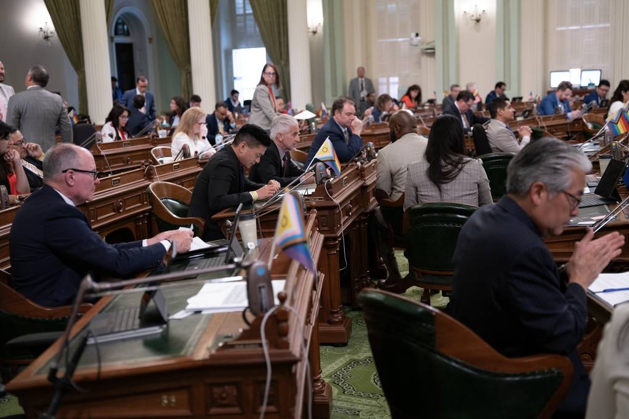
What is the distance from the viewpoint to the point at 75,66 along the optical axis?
13445mm

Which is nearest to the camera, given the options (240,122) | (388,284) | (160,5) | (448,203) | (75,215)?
(75,215)

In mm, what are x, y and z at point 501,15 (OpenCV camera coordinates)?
(4019, -4178, 14758)

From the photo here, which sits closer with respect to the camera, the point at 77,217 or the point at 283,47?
the point at 77,217

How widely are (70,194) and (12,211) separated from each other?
1.07m

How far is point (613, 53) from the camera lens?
1470cm

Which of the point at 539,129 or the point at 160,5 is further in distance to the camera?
the point at 160,5

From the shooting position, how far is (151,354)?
1.62 m

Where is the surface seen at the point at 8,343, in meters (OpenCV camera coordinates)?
(-0.91, 0.40, 2.05)

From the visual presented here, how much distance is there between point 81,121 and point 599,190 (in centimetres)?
883

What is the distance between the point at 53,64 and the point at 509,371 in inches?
545

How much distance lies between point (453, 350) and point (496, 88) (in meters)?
12.7

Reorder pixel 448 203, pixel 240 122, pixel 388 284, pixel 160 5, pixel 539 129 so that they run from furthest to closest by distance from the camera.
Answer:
pixel 160 5 → pixel 240 122 → pixel 539 129 → pixel 388 284 → pixel 448 203

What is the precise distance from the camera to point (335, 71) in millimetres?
16328

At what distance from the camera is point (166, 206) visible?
4406mm

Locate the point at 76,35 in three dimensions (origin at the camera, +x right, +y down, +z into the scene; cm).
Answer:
(-460, -337, 1329)

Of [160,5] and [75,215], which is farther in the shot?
[160,5]

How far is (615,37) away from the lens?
575 inches

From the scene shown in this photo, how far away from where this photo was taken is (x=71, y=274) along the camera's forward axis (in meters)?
2.66

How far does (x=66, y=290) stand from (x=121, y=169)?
5062 millimetres

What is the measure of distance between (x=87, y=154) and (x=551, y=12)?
47.6 ft

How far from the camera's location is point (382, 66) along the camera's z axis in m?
16.6

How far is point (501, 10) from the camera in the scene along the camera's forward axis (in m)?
14.7
